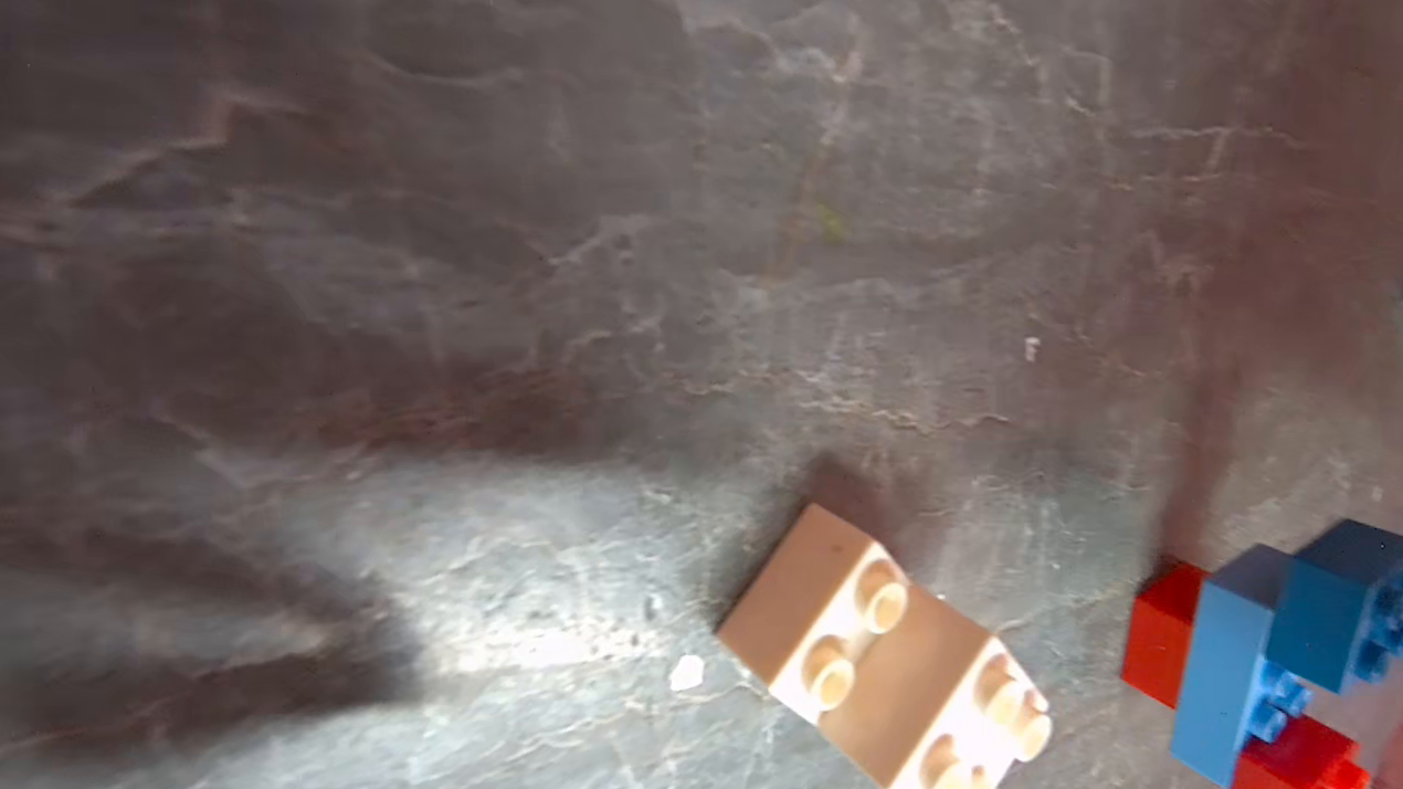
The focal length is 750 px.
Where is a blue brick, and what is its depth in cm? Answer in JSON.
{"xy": [1238, 702], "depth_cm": 21.9}
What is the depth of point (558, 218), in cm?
10.4
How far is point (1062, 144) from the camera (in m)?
0.156
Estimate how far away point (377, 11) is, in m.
0.086
